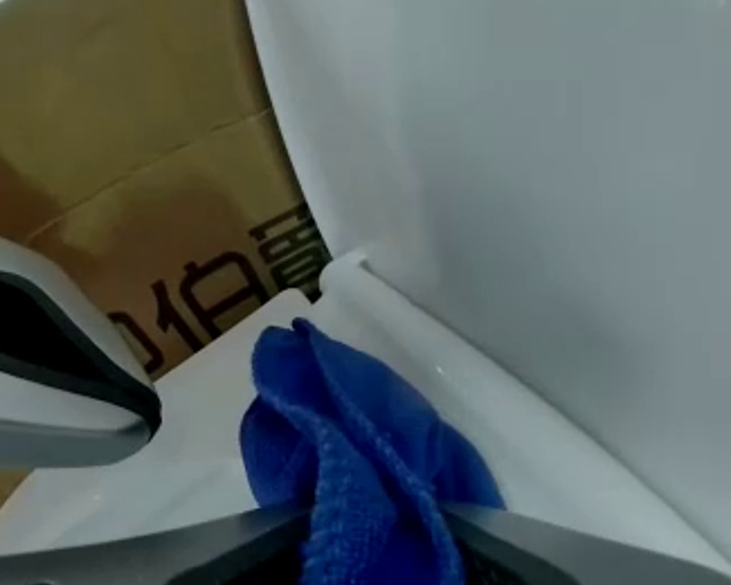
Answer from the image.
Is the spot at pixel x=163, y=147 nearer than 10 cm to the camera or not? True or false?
false

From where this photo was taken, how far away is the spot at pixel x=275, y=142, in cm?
21.8 cm

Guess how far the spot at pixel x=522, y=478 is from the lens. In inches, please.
3.8 in

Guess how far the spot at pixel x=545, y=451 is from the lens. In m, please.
0.096 m

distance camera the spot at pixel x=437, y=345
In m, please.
0.143 m

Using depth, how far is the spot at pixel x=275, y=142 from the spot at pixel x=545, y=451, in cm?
22.8 cm

